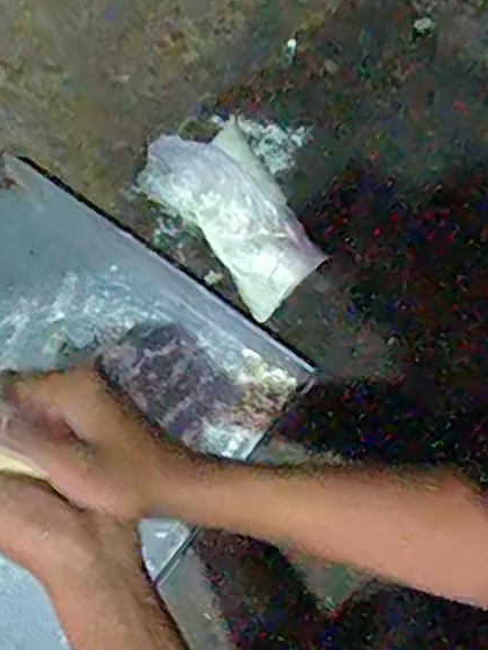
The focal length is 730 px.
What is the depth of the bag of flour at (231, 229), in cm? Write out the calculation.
Opposite edges: (161, 135), (297, 287)
Real span ≈ 21.7 cm
Span in pixels = √((297 − 161)² + (287 − 135)²) = 204 px
Distance from the camera = focal length × real span / span in pixels = 730 × 21.7 / 204 = 77.7 cm
